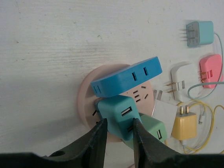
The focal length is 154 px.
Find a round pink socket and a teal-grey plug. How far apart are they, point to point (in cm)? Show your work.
Round pink socket: pixel (87, 100), depth ≈ 17.4 cm
Teal-grey plug: pixel (200, 33), depth ≈ 26.0 cm
Difference in the image plane ≈ 20.4 cm
Depth difference = 26.0 - 17.4 = 8.6 cm
Straight-line distance = √(difference in the image plane² + depth difference²) = √(20.4² + 8.6²) = 22.1 cm
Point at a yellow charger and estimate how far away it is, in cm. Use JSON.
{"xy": [184, 125], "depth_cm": 26.0}
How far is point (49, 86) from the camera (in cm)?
17.2
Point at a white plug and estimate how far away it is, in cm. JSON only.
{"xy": [178, 78], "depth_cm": 26.0}
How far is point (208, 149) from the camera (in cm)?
35.9
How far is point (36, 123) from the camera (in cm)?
16.9
